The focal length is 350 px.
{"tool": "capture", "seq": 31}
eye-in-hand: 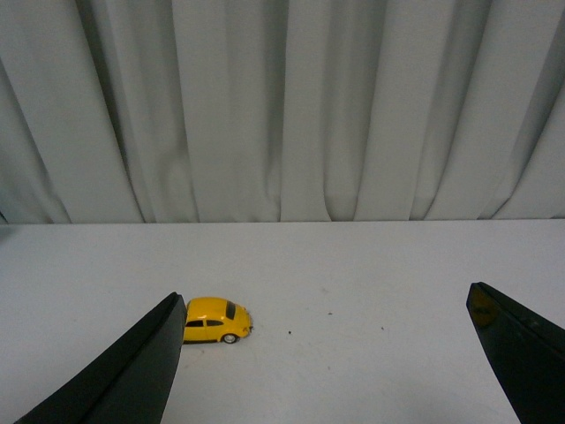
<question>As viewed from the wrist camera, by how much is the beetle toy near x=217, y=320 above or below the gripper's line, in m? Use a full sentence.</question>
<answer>In the wrist view, the vertical jog that puts the tool tip in line with the beetle toy near x=217, y=320 is 0.203 m down.</answer>
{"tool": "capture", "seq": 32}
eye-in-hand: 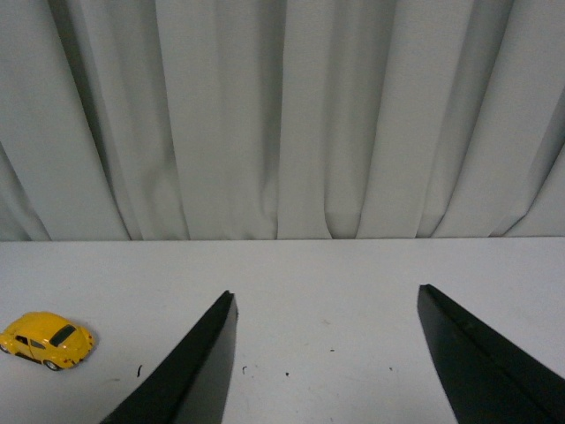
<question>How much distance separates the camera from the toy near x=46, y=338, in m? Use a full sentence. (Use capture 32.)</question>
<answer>The camera's distance to the toy near x=46, y=338 comes out to 0.356 m.</answer>
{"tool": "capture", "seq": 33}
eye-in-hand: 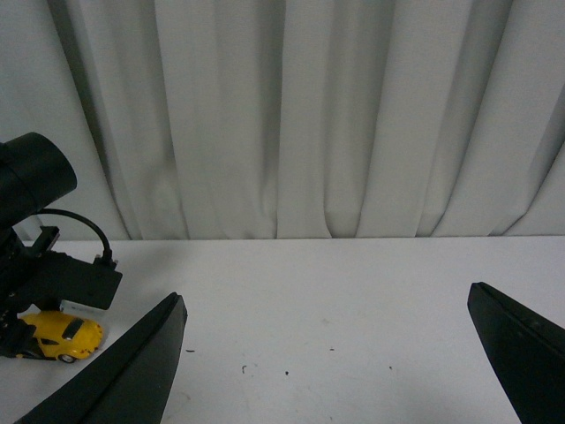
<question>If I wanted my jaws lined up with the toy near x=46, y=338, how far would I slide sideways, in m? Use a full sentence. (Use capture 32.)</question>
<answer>The lateral shift required before the jaws line up with the toy near x=46, y=338 is 0.250 m left.</answer>
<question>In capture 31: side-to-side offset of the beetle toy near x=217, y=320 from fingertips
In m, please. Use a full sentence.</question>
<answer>The off-center distance of the beetle toy near x=217, y=320 from the gripper centerline is 0.076 m left.</answer>
